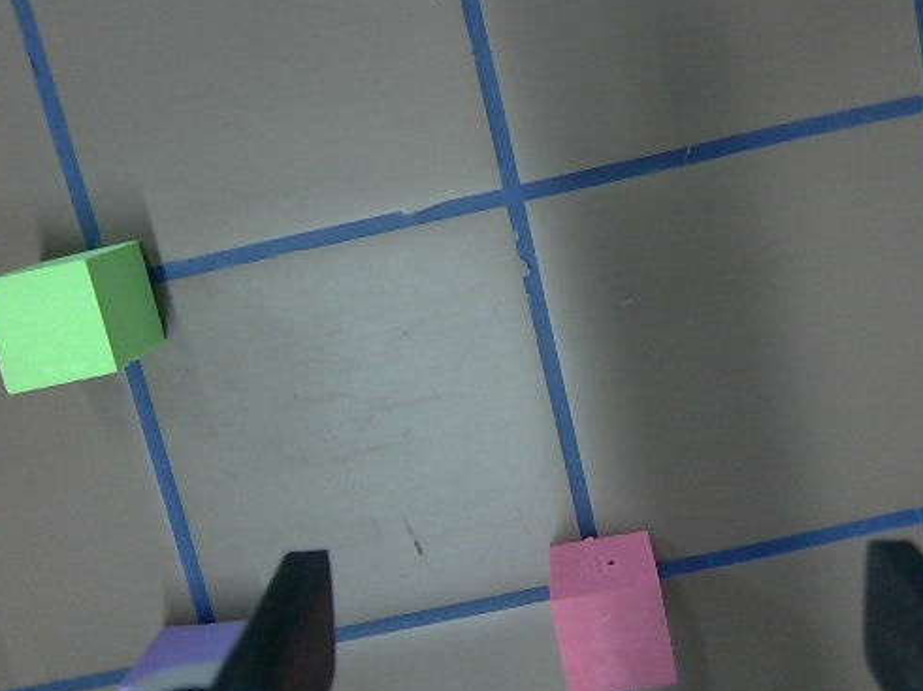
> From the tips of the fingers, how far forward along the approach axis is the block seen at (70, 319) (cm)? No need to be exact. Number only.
28
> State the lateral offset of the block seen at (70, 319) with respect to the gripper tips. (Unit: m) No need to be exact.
left: 0.25
